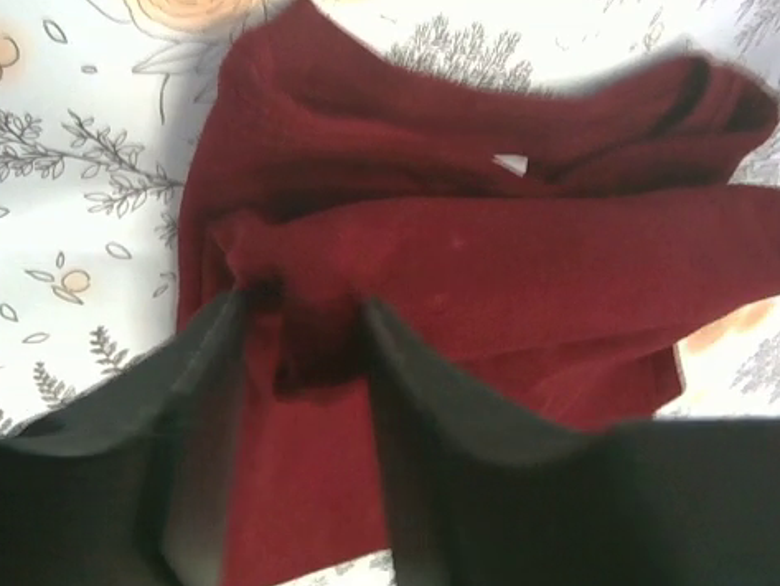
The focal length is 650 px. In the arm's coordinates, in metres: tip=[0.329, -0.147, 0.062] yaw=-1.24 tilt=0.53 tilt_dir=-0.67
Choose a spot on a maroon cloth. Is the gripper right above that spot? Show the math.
Maroon cloth: at (345, 184)
Spot straight below the gripper: (297, 306)
Gap right in the image ≈ 0.030 m
Gap up in the image ≈ 0.009 m
Image right, in the arm's axes = (cos(yaw), sin(yaw)) = (cos(-1.24), sin(-1.24)) = (0.325, -0.946)
Image up, in the arm's axes = (-sin(yaw), cos(yaw)) = (0.946, 0.325)
Move = gap right · image right + gap up · image up = 0.030 · (0.325, -0.946) + 0.009 · (0.946, 0.325) = (0.018, -0.025) m
Goal = tip + move = (0.329, -0.147) + (0.018, -0.025) = (0.347, -0.172) m
Length of the move = √(0.018² + (-0.025)²) = 0.031 m
Lined up (within 0.02 m)? 0.031 ≥ 0.02, so no
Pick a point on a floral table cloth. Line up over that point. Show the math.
Floral table cloth: at (23, 0)
Spot straight below the gripper: (297, 306)
Gap right in the image ≈ -0.041 m
Gap up in the image ≈ 0.064 m
Image right, in the arm's axes = (cos(yaw), sin(yaw)) = (cos(-1.24), sin(-1.24)) = (0.325, -0.946)
Image up, in the arm's axes = (-sin(yaw), cos(yaw)) = (0.946, 0.325)
Move = gap right · image right + gap up · image up = -0.041 · (0.325, -0.946) + 0.064 · (0.946, 0.325) = (0.047, 0.060) m
Goal = tip + move = (0.329, -0.147) + (0.047, 0.060) = (0.376, -0.087) m
Length of the move = √(0.047² + 0.060²) = 0.076 m
Lined up before the move (within 0.02 m)? 0.076 ≥ 0.02, so no
